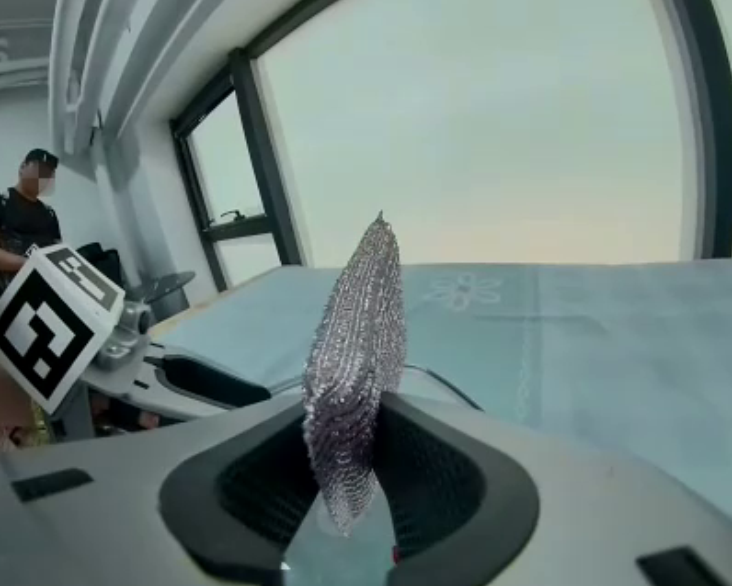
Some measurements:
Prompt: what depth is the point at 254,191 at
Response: roughly 143.7 cm

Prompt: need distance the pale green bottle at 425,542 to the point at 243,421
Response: pale green bottle not visible

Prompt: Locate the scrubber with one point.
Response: 354,333

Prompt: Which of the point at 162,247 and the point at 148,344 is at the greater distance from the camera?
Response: the point at 162,247

